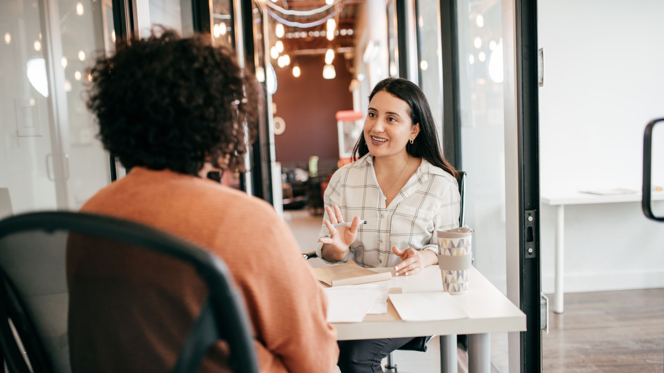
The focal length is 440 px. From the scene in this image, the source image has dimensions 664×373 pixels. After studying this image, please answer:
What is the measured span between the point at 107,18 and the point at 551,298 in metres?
2.58

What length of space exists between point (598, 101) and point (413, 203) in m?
0.98

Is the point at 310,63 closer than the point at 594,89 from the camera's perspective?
No

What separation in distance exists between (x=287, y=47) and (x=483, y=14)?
10.5m

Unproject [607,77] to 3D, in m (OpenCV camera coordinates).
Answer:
(1.22, -0.48, 1.95)

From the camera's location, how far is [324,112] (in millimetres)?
13305

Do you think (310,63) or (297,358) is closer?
(297,358)

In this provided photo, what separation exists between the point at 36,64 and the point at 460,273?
1.56m

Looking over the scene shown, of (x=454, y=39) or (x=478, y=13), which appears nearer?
(x=478, y=13)

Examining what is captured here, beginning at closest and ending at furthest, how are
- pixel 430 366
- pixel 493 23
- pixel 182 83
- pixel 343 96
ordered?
pixel 182 83 < pixel 493 23 < pixel 430 366 < pixel 343 96

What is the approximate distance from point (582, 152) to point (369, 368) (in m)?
1.30

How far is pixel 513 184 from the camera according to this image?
66.8 inches

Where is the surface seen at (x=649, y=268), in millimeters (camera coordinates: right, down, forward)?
(1318, 343, 1834)

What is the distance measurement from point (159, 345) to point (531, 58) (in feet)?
5.09

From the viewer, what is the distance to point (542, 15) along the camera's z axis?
1717mm

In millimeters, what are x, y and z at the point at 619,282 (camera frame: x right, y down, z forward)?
(1365, 458, 2094)

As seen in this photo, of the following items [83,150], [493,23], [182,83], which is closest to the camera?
[182,83]

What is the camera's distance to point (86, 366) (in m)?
0.71

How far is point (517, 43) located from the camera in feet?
5.30

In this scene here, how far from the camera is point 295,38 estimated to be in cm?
1127

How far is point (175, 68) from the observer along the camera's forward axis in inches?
31.3

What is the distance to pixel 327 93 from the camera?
13.4 meters

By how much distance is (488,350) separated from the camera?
1221 mm
